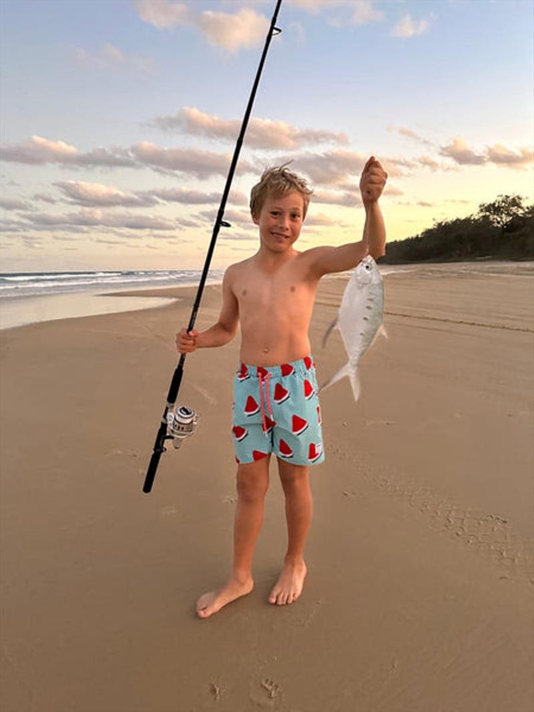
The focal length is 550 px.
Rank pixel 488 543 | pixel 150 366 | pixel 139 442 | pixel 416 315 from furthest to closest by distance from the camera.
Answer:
1. pixel 416 315
2. pixel 150 366
3. pixel 139 442
4. pixel 488 543

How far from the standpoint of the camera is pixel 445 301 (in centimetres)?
1155

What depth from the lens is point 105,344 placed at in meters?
7.70

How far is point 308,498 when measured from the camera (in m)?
2.51

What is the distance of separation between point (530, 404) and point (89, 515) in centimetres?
368

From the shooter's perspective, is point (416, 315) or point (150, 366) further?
point (416, 315)

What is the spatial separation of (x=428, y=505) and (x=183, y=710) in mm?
1814

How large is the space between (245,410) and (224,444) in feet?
6.43

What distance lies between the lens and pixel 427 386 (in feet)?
17.8

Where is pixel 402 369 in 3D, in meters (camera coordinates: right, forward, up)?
(1.49, 6.05, -0.15)

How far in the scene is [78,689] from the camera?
2027 millimetres

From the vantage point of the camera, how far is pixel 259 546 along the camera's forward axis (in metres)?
2.90

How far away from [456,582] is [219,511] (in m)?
1.35

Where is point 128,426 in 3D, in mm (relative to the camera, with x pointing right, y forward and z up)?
(-1117, 4457, -571)

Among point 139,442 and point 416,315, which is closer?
point 139,442

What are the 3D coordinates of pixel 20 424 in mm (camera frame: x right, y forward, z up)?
(-2000, 4480, -552)

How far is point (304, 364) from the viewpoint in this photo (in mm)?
2383

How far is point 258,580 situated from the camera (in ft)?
8.61

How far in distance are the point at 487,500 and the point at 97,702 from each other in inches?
91.1

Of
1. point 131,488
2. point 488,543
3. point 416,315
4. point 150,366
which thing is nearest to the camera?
point 488,543

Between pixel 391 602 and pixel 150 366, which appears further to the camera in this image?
pixel 150 366

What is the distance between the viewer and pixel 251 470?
2414 millimetres

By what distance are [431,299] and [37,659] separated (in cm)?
1121
